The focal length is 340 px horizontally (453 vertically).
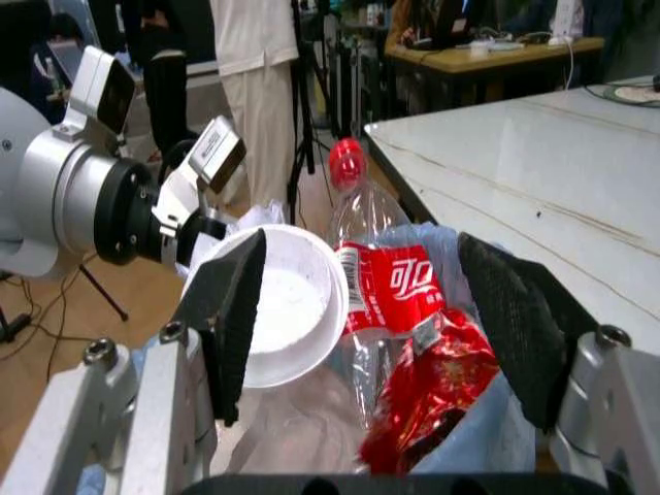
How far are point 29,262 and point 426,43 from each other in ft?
6.81

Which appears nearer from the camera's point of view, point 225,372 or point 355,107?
point 225,372

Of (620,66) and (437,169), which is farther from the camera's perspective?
(620,66)

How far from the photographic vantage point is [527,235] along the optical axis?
37.3 cm

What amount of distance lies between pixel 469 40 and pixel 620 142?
5.421 ft

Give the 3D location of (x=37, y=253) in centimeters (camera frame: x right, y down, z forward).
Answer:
(-26.6, 0.4, 30.4)

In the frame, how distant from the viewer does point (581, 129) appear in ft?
2.01

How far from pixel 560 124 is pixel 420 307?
0.63m

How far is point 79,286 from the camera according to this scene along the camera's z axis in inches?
75.72

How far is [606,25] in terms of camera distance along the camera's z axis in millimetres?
2001

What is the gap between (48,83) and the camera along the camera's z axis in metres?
2.35

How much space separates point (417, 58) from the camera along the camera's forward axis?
1.85 meters

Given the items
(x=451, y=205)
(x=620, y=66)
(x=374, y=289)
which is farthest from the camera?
(x=620, y=66)

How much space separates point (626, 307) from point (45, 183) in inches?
19.70

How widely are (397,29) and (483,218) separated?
2.21 metres

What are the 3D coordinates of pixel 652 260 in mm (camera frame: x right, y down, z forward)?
(314, 9, 318)

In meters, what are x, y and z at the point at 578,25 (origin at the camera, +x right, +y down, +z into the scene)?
(1.225, -0.813, 1.604)

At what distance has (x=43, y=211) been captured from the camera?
0.942 feet

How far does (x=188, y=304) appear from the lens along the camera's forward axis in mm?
98

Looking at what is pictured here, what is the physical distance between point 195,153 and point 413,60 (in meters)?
1.90

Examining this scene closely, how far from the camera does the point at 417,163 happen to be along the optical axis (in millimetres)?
586

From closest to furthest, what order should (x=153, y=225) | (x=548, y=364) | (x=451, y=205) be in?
(x=548, y=364), (x=153, y=225), (x=451, y=205)

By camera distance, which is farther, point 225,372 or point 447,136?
point 447,136
